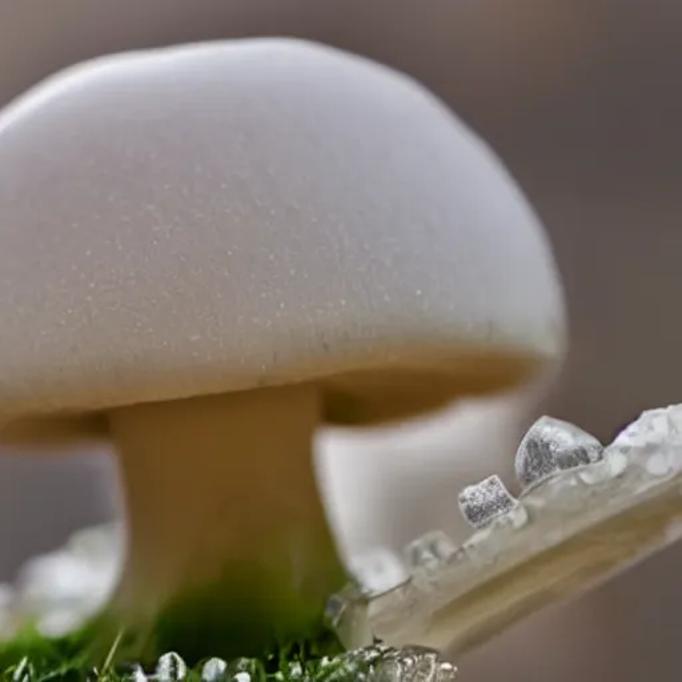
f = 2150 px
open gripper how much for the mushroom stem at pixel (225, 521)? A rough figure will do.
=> 20 millimetres
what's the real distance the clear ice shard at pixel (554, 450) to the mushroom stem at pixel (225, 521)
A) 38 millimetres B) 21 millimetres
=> A) 38 millimetres
